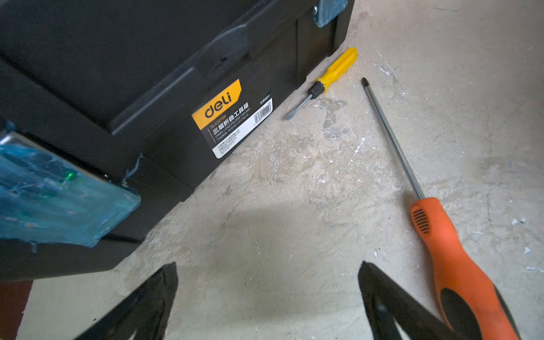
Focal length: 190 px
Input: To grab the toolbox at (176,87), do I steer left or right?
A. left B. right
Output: A
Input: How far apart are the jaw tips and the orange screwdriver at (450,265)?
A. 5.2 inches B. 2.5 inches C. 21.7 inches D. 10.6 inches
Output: A
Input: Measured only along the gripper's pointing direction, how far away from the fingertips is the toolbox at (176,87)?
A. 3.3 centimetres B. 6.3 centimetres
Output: B
